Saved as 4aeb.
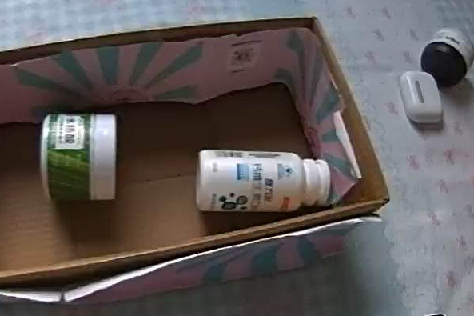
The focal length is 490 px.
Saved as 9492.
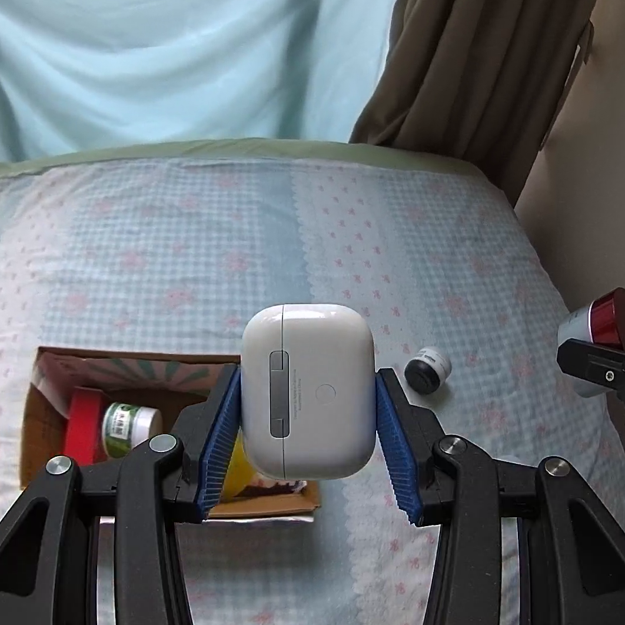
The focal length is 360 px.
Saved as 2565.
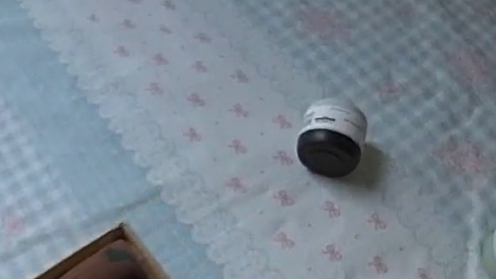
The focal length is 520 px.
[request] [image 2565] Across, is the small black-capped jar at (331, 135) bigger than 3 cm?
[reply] yes
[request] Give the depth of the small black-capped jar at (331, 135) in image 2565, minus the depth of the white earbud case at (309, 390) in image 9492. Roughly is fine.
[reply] 31 cm
